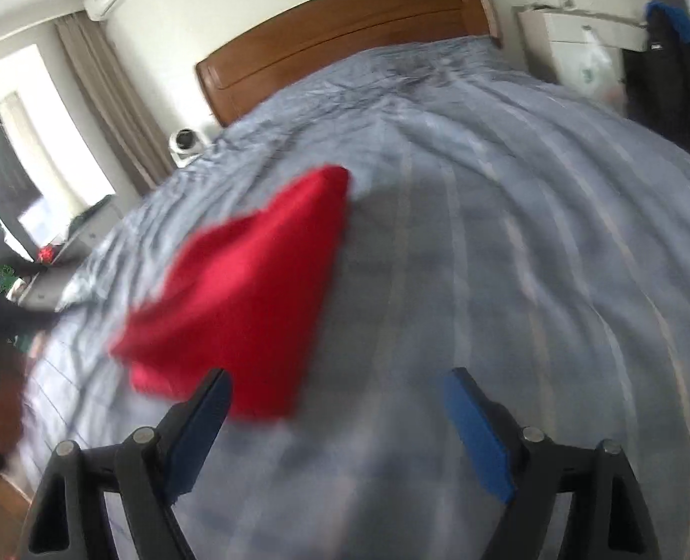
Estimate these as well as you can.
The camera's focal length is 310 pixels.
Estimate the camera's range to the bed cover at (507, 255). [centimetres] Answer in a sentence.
The bed cover at (507, 255) sits about 20.4 cm away.

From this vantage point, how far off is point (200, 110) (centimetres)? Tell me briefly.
Estimated at 172.8 cm.

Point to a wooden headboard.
(347, 30)

